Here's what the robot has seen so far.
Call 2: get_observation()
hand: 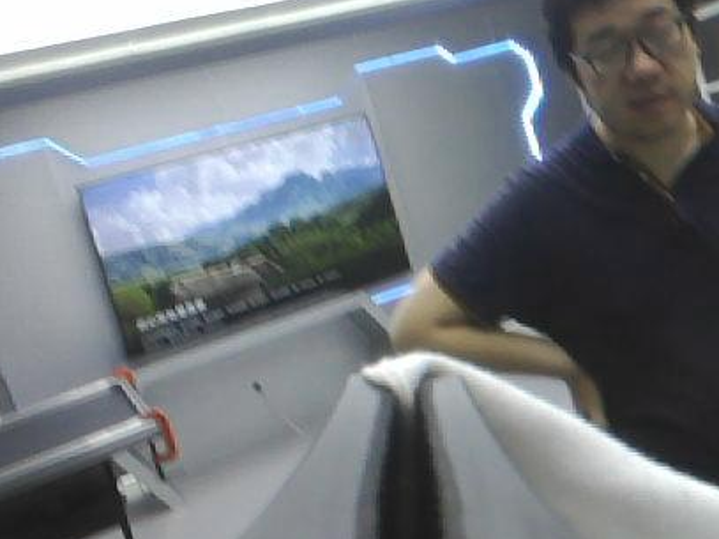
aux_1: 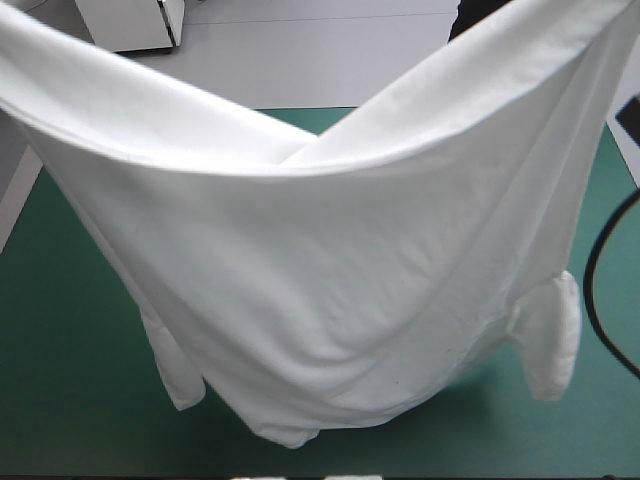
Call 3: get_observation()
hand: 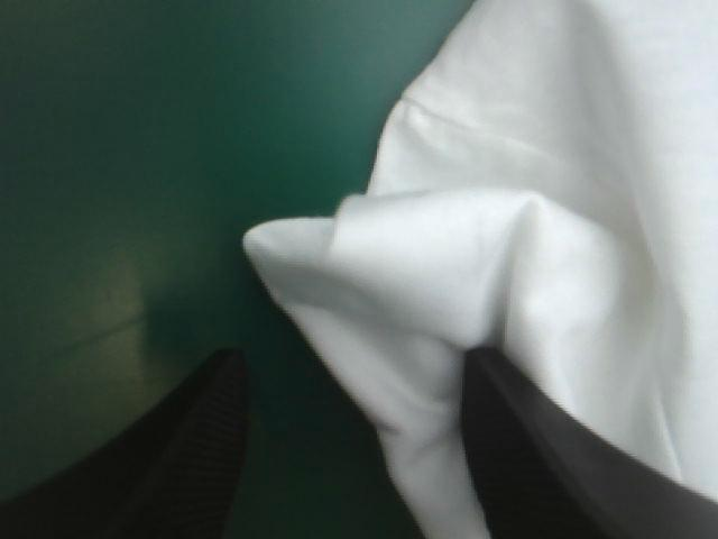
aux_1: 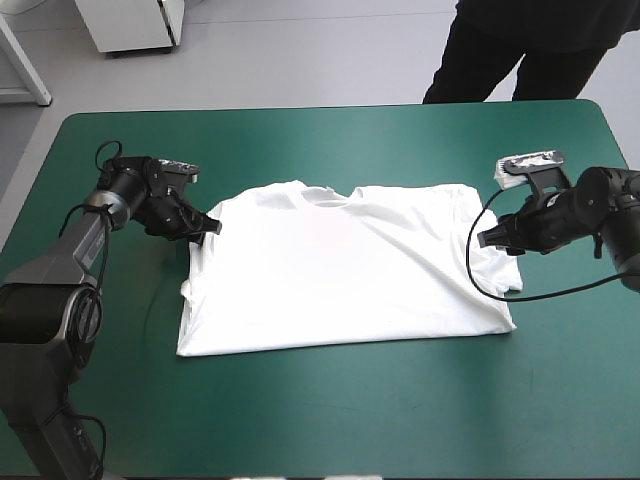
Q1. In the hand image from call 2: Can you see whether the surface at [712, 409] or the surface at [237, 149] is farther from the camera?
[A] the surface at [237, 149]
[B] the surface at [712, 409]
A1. A

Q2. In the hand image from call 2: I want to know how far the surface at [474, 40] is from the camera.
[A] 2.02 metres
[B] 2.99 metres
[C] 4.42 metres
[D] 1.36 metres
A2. C

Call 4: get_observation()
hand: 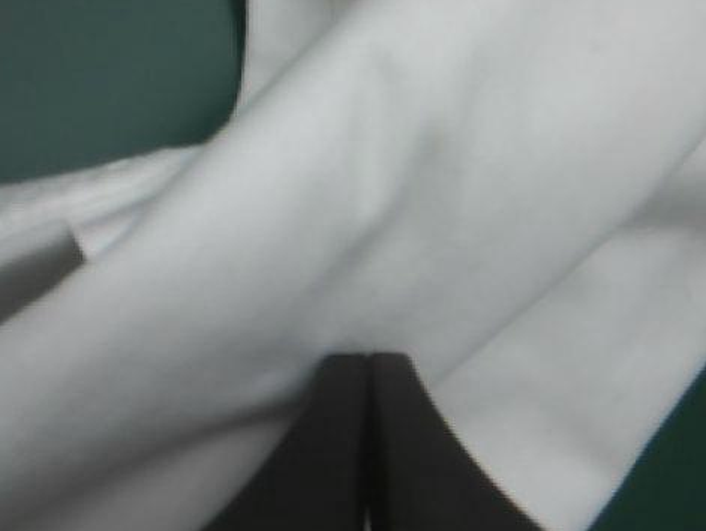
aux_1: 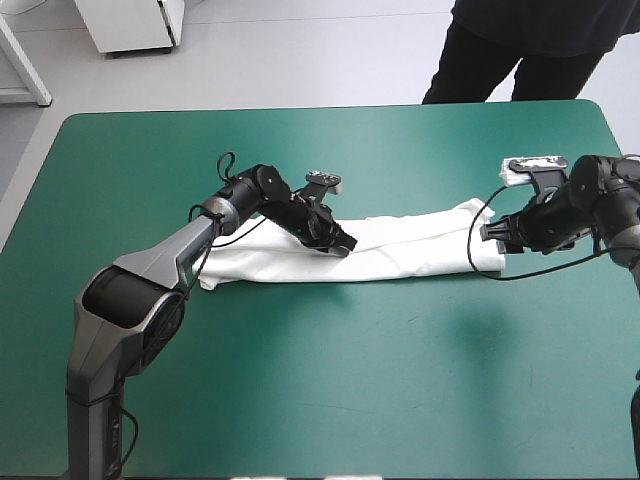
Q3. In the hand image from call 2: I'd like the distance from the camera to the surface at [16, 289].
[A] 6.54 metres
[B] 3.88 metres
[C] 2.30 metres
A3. B

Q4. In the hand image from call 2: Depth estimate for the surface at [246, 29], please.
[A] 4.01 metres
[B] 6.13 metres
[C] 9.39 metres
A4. A

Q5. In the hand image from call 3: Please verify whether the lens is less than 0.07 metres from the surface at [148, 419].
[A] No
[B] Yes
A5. A

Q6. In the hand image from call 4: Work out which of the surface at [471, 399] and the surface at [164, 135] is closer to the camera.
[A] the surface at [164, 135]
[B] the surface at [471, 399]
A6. A

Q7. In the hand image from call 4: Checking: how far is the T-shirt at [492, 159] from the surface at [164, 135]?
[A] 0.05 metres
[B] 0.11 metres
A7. A

